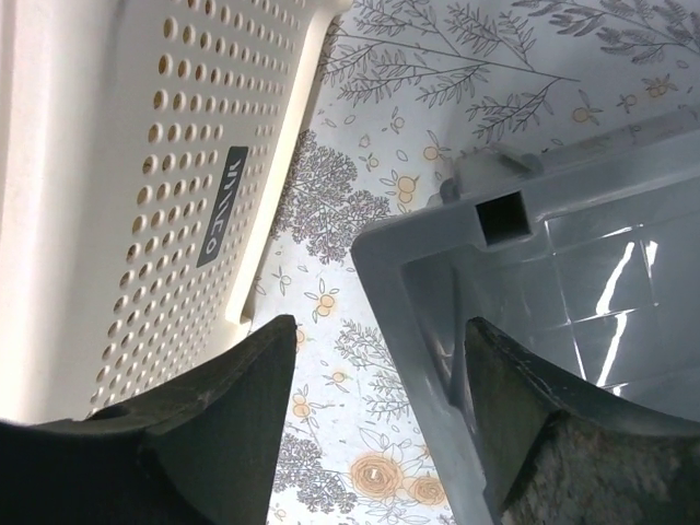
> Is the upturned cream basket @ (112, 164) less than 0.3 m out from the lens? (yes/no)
yes
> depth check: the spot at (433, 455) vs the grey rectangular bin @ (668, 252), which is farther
the grey rectangular bin @ (668, 252)
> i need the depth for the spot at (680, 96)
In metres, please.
around 0.251 m
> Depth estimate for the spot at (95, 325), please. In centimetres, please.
around 16.2 cm
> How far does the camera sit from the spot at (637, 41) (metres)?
around 0.248 m
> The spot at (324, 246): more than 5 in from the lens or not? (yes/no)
yes
